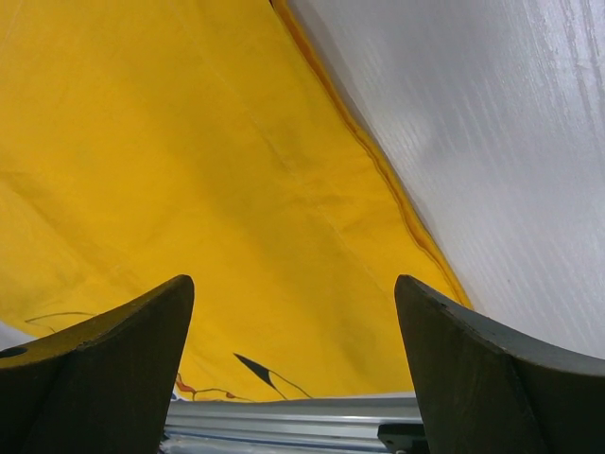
Would the cloth @ (175, 141) remain out ahead of the end effector after it moves 0.15 metres forward? no
What side-to-side motion aligns the claw with the cloth @ (175, 141)? Measure in m. 0.068 to the left
